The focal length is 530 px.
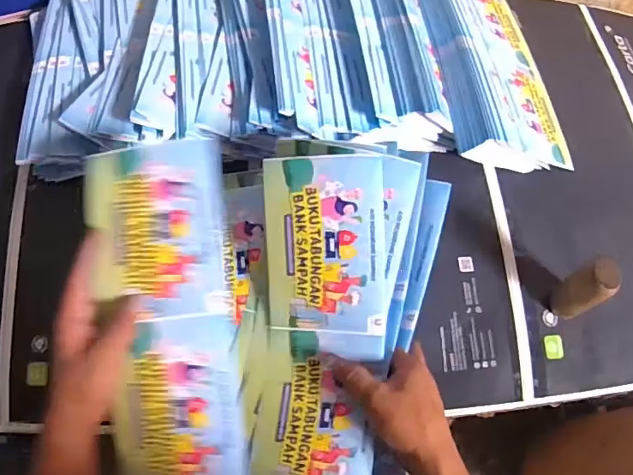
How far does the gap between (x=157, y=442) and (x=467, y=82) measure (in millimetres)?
514

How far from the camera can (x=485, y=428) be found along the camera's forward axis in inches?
48.22

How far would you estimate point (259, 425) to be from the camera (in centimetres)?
45.3

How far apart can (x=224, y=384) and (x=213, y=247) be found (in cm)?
11.1

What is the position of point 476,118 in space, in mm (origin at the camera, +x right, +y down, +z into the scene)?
(188, -138, 582)

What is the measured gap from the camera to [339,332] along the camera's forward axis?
463mm

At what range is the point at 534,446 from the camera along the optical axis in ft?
3.786

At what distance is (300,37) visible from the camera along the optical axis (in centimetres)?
60.6

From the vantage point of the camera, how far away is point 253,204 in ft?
1.728

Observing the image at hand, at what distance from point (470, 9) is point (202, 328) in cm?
55.9

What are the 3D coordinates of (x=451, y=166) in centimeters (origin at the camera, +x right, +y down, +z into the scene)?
(16.6, -8.7, 62.7)

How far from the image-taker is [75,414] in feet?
1.191

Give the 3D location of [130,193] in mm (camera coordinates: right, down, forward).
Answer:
(-155, -39, 426)

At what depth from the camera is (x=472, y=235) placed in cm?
59.3

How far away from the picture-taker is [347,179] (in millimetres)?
453

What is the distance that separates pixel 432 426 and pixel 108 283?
0.287m
